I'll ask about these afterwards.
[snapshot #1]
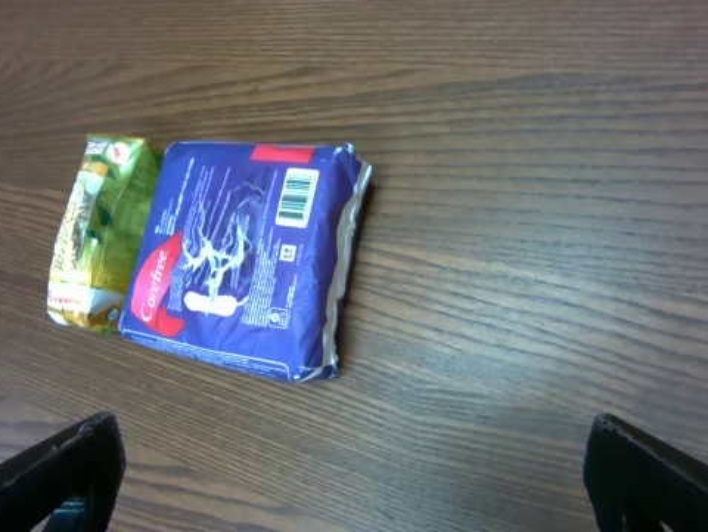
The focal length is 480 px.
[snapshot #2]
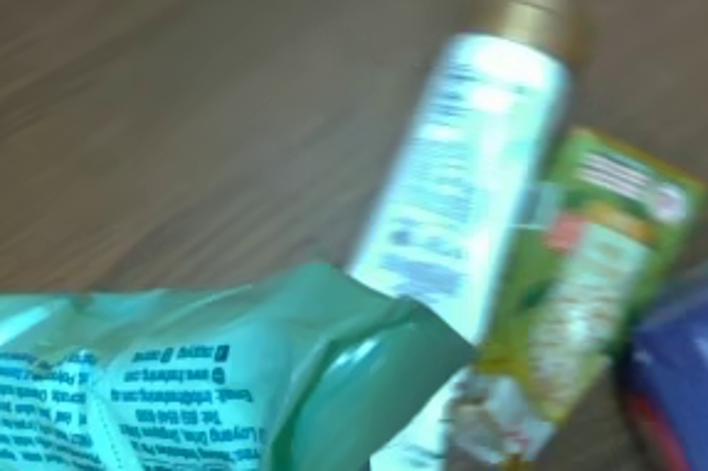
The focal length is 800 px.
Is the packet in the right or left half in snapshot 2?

right

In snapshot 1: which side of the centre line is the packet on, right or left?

left

